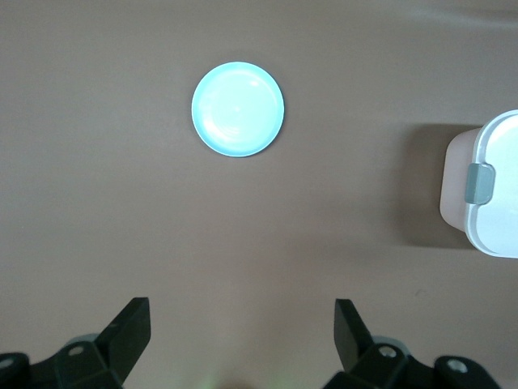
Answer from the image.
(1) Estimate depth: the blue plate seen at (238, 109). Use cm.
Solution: about 63.6 centimeters
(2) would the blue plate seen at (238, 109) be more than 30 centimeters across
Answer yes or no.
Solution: no
